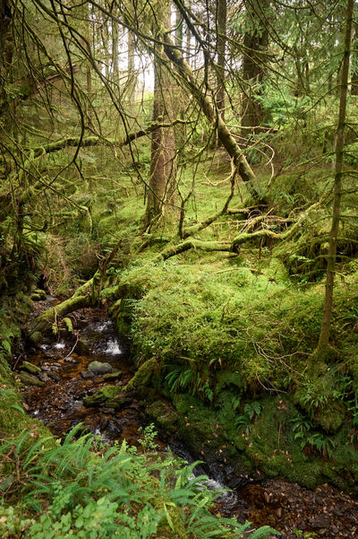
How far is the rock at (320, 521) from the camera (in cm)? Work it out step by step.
Opposite edges: (308, 521), (330, 521)
Physical span ≈ 23.9 cm
Apparent span = 330 - 308 = 22 px
Focal length ≈ 320 px
Distance from the camera = focal length * physical span / apparent span = 320 * 23.9 / 22 = 347.6 cm
